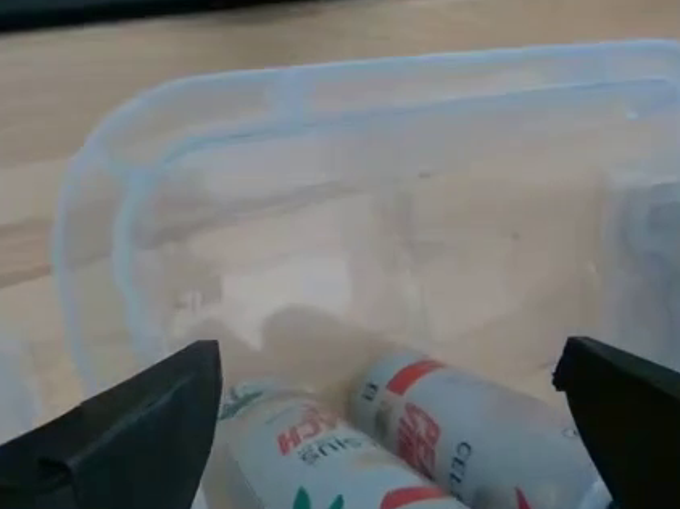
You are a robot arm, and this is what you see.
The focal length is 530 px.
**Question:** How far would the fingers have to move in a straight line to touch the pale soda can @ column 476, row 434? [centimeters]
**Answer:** 9.6 centimetres

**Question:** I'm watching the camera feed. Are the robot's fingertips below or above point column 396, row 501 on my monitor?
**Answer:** above

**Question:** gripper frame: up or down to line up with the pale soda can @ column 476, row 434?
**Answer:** down

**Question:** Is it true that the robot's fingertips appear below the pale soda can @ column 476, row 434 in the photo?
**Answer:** no

